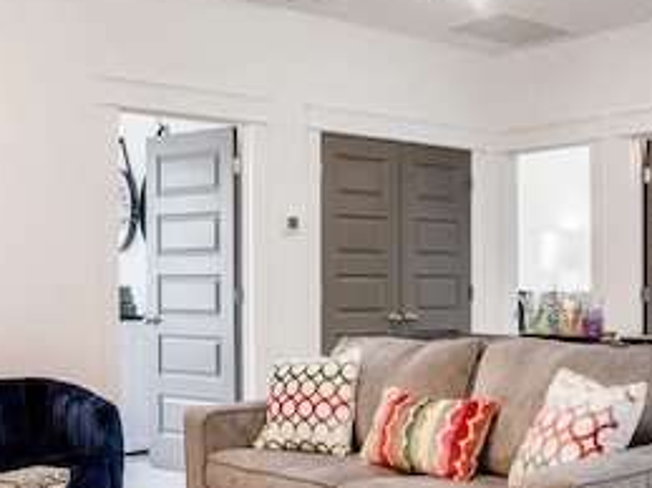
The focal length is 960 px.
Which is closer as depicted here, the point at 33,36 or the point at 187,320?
the point at 33,36

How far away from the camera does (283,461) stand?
3.51m

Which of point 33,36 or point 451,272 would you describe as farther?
point 451,272

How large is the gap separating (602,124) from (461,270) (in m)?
1.37

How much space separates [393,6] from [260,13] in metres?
0.75

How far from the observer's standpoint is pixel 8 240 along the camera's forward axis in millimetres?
4789

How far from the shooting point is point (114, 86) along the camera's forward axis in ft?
16.7

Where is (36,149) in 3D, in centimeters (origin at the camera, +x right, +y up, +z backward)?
(-133, 44, -486)

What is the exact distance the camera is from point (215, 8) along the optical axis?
5.39m

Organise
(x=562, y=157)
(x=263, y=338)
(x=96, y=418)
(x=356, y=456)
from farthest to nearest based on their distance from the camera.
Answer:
(x=562, y=157)
(x=263, y=338)
(x=96, y=418)
(x=356, y=456)

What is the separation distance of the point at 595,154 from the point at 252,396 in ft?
8.24

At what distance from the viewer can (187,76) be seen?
17.3 feet

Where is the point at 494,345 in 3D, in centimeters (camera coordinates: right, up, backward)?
(62, -37, -346)

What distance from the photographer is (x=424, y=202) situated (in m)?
6.18

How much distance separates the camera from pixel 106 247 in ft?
16.5

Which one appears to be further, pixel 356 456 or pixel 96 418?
pixel 96 418

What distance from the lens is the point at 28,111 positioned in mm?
4851

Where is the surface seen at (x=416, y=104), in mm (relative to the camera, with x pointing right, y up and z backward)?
(587, 896, -6150)

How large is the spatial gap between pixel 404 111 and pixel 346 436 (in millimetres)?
2920

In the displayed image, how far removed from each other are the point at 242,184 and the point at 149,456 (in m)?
1.81

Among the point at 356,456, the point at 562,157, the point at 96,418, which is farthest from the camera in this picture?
the point at 562,157

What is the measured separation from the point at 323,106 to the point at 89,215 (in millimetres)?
1514

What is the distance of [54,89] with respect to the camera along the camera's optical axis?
194 inches
